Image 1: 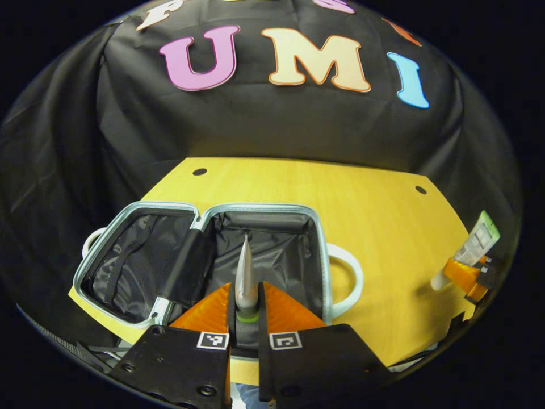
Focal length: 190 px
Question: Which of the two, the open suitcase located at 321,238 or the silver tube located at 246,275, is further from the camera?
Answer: Farther: the open suitcase

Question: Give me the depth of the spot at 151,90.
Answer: Close to 44.9 centimetres.

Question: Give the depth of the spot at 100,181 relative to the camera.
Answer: I'd say 55.5 centimetres.

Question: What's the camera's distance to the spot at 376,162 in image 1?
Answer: I'd say 63.7 centimetres.

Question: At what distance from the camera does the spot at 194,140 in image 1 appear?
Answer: I'd estimate 63.1 centimetres.

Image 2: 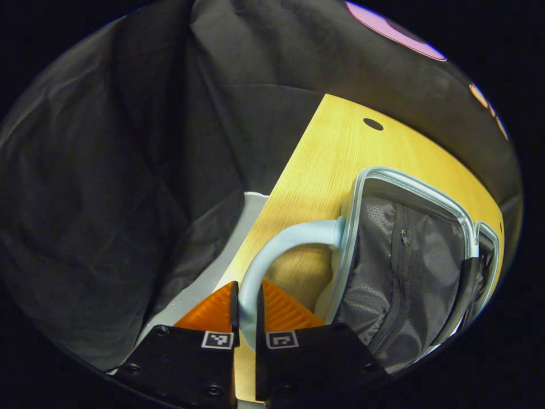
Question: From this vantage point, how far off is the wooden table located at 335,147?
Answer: Depth: 28.7 centimetres.

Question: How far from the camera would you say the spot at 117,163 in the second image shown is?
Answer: 26.0 centimetres.

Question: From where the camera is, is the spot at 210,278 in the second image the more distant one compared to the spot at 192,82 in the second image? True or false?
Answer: True

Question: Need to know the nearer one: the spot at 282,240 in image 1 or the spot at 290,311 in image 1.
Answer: That would be the spot at 290,311 in image 1.

